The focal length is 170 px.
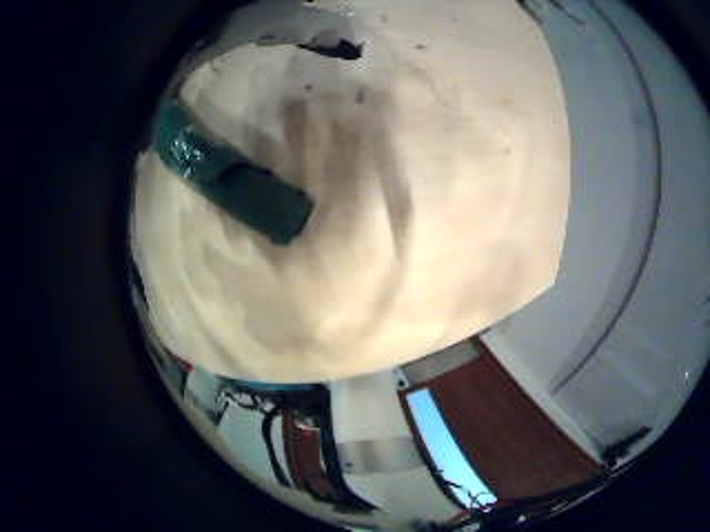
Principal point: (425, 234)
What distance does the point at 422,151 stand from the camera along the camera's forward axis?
0.10 metres

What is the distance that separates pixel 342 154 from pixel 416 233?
0.238 feet

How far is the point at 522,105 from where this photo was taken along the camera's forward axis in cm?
12.1

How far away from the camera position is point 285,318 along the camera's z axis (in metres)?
0.10

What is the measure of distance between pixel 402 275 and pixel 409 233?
0.03m

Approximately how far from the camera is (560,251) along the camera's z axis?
0.711 ft

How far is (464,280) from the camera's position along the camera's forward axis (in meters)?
0.15

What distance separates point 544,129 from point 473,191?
0.12m

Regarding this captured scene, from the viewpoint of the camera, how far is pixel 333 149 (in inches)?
3.38

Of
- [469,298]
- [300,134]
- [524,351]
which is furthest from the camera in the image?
[524,351]

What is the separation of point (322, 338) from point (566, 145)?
0.35 metres

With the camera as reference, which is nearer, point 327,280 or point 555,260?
point 327,280

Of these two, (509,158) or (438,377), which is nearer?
(509,158)

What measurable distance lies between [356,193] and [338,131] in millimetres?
41

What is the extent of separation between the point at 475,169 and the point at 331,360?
8.77 inches

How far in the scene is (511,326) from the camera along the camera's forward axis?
3.470 feet

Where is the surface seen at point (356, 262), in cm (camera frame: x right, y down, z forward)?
(-4.9, 2.0, 11.1)

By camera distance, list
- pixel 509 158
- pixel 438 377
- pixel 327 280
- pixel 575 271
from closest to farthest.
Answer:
1. pixel 327 280
2. pixel 509 158
3. pixel 575 271
4. pixel 438 377

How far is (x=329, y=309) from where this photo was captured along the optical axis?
0.370 feet

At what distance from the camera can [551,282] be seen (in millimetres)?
235

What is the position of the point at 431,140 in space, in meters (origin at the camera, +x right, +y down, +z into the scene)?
(0.004, -0.064, 0.105)

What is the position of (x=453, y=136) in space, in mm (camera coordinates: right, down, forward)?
(20, -71, 109)

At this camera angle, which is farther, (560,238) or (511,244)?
(560,238)
